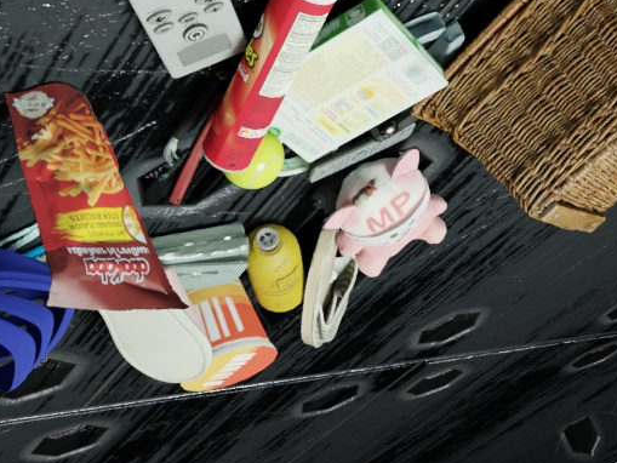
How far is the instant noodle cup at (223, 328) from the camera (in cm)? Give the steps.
Edges: (228, 282), (228, 386)
Physical size parallel to the image plane ~ 13.2 cm
Size in pixels = 386 - 282 = 104 px
Focal length ~ 1110 px
Distance = focal length * physical size / size in pixels = 1110 * 13.2 / 104 = 140.9 cm
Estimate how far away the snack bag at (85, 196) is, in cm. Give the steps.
Edges: (69, 84), (116, 311)
Physical size parallel to the image plane ~ 19.6 cm
Size in pixels = sqrt((116 - 69)**2 + (311 - 84)**2) = 232 px
Distance = focal length * physical size / size in pixels = 1110 * 19.6 / 232 = 93.8 cm
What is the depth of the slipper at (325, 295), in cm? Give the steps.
Edges: (336, 230), (304, 343)
Physical size parallel to the image plane ~ 15.5 cm
Size in pixels = sqrt((336 - 304)**2 + (343 - 230)**2) = 117 px
Distance = focal length * physical size / size in pixels = 1110 * 15.5 / 117 = 147.1 cm
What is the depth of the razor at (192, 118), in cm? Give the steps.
Edges: (222, 71), (159, 177)
Physical size parallel to the image plane ~ 11.9 cm
Size in pixels = sqrt((222 - 159)**2 + (177 - 71)**2) = 123 px
Distance = focal length * physical size / size in pixels = 1110 * 11.9 / 123 = 107.4 cm
